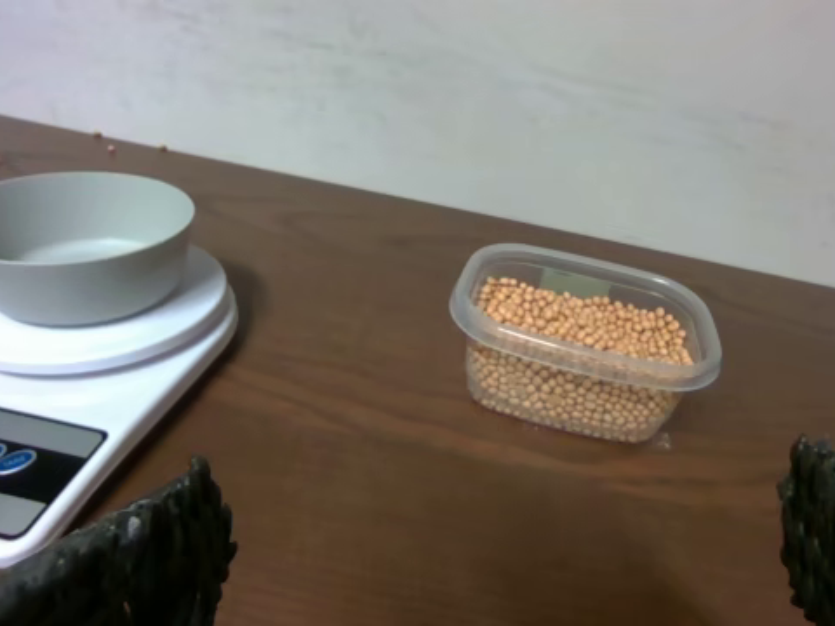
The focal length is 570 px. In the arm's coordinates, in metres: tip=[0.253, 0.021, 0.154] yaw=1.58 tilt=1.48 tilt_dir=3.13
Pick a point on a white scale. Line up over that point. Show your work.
White scale: at (58, 393)
Going straight down, the gripper lands: below the image
Error right in the image: about -0.199 m
Error up in the image: about 0.154 m
Image right, in the arm's axes = (cos(yaw), sin(yaw)) = (cos(1.58), sin(1.58)) = (-0.009, 1.000)
Image up, in the arm's axes = (-sin(yaw), cos(yaw)) = (-1.000, -0.009)
Move = error right * image right + error up * image up = -0.199 * (-0.009, 1.000) + 0.154 * (-1.000, -0.009) = (-0.152, -0.200) m
Goal = tip + move = (0.253, 0.021) + (-0.152, -0.200) = (0.101, -0.179) m
Length of the move = sqrt((-0.152)^2 + (-0.200)^2) = 0.251 m
Lined up before the move (within 0.02 m)? 0.251 >= 0.02, so no
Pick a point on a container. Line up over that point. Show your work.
Container: at (585, 390)
Going straight down, the gripper lands: below the image
Error right in the image: about 0.069 m
Error up in the image: about 0.187 m
Image right, in the arm's axes = (cos(yaw), sin(yaw)) = (cos(1.58), sin(1.58)) = (-0.009, 1.000)
Image up, in the arm's axes = (-sin(yaw), cos(yaw)) = (-1.000, -0.009)
Move = error right * image right + error up * image up = 0.069 * (-0.009, 1.000) + 0.187 * (-1.000, -0.009) = (-0.188, 0.067) m
Goal = tip + move = (0.253, 0.021) + (-0.188, 0.067) = (0.065, 0.088) m
Length of the move = sqrt((-0.188)^2 + 0.067^2) = 0.200 m
Lined up before the move (within 0.02 m)? 0.200 >= 0.02, so no
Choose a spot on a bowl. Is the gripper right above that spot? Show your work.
Bowl: at (66, 242)
Going straight down, the gripper lands: below the image
Error right in the image: about -0.257 m
Error up in the image: about 0.260 m
Image right, in the arm's axes = (cos(yaw), sin(yaw)) = (cos(1.58), sin(1.58)) = (-0.009, 1.000)
Image up, in the arm's axes = (-sin(yaw), cos(yaw)) = (-1.000, -0.009)
Move = error right * image right + error up * image up = -0.257 * (-0.009, 1.000) + 0.260 * (-1.000, -0.009) = (-0.258, -0.259) m
Goal = tip + move = (0.253, 0.021) + (-0.258, -0.259) = (-0.005, -0.238) m
Length of the move = sqrt((-0.258)^2 + (-0.259)^2) = 0.366 m
Lined up (within 0.02 m)? 0.366 >= 0.02, so no
